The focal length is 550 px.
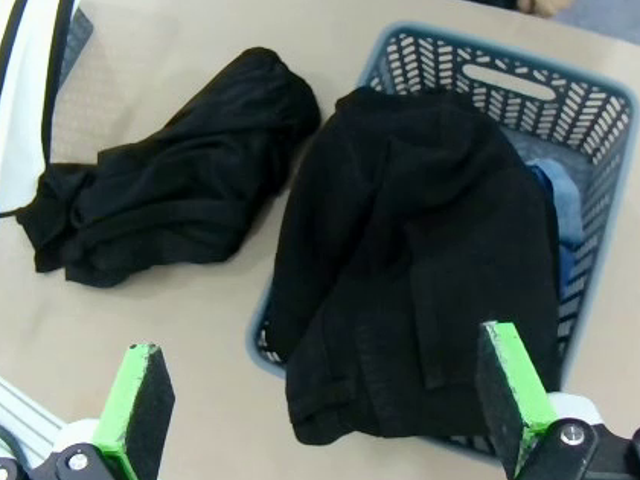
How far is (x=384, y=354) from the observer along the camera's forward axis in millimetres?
316

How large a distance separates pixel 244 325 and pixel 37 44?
32.9 cm

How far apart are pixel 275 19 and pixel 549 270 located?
445 millimetres

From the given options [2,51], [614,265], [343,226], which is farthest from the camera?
[614,265]

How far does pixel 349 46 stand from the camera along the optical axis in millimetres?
588

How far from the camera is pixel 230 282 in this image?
0.550 meters

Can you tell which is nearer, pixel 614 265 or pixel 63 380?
pixel 614 265

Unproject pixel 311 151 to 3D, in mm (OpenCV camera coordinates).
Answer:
(-6, -60, 375)

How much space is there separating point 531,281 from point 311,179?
0.158 meters

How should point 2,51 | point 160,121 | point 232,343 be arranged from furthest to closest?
1. point 160,121
2. point 232,343
3. point 2,51

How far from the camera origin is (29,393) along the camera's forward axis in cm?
57.1

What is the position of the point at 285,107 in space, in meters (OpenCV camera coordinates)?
(-0.034, -0.127, 0.524)

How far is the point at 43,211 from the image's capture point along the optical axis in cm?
59.4

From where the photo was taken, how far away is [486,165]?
1.114 feet

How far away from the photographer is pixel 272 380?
1.697ft

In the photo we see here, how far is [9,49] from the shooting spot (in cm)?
28.4

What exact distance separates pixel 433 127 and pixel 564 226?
0.148 meters

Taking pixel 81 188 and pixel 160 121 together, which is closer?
pixel 81 188

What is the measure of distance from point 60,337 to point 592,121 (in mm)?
592

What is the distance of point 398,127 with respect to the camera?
346 mm

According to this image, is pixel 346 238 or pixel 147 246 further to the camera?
pixel 147 246

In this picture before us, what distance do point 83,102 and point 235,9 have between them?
9.01 inches

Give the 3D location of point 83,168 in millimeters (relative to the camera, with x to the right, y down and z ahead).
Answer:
(-275, -80, 601)
